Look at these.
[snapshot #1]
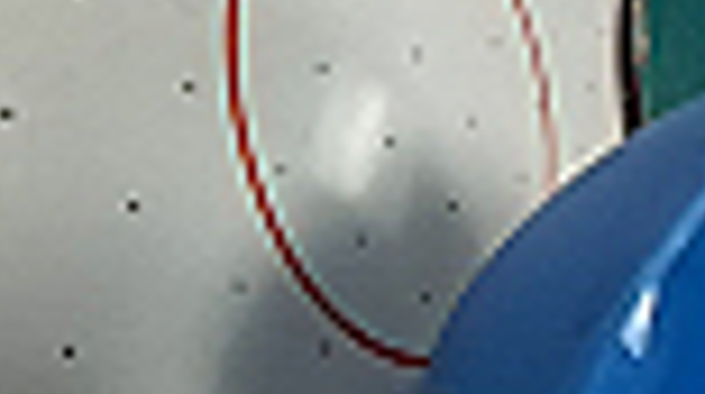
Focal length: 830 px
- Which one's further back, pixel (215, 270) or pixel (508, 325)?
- Pixel (215, 270)
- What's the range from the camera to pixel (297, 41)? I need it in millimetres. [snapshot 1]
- 173 millimeters
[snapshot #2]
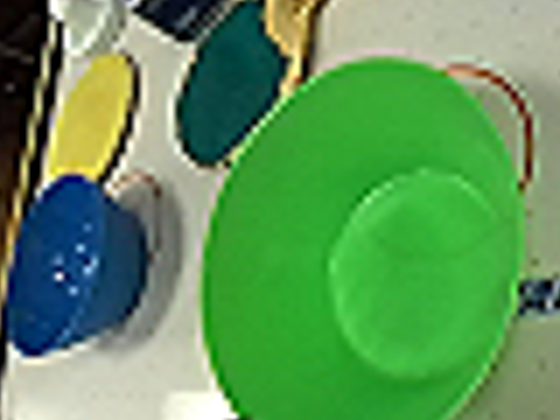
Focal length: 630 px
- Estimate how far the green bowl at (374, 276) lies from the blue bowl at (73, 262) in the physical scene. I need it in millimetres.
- 342 millimeters
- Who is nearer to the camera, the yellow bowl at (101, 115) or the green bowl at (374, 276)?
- The green bowl
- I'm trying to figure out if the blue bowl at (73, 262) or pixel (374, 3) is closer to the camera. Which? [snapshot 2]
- Pixel (374, 3)
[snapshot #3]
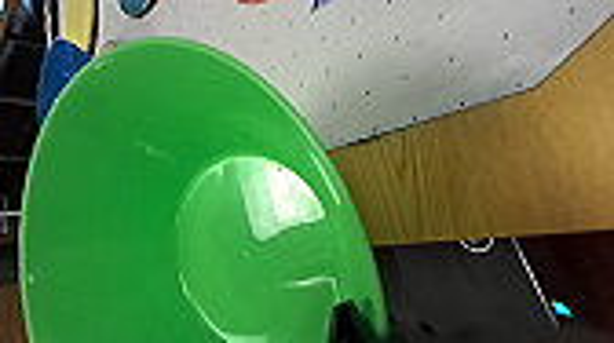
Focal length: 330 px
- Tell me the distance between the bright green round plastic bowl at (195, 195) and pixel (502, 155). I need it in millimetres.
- 165 millimeters
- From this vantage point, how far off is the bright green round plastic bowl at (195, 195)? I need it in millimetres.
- 193 millimeters
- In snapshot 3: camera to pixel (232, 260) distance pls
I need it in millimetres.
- 183 millimeters
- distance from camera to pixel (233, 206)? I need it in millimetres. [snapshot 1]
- 153 millimeters
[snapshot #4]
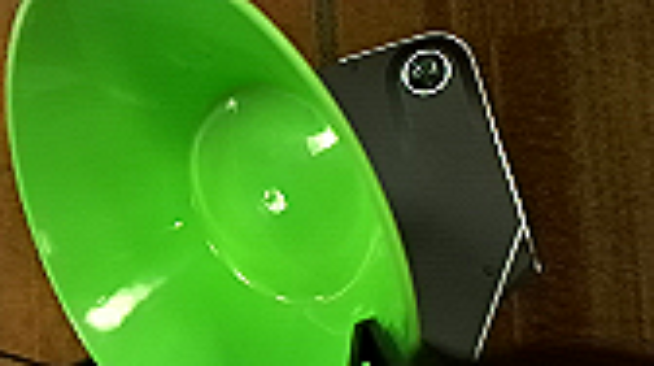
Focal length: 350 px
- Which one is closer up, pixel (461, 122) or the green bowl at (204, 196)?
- The green bowl at (204, 196)
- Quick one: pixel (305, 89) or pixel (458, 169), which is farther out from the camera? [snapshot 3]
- Pixel (305, 89)
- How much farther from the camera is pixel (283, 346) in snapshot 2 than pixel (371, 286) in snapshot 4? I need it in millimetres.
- 245 millimeters
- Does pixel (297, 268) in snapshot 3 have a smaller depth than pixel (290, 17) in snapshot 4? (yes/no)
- Yes
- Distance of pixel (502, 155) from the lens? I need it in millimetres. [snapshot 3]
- 161 millimeters
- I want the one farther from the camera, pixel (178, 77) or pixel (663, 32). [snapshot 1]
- Pixel (663, 32)
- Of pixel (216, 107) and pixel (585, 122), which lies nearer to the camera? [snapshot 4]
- Pixel (216, 107)
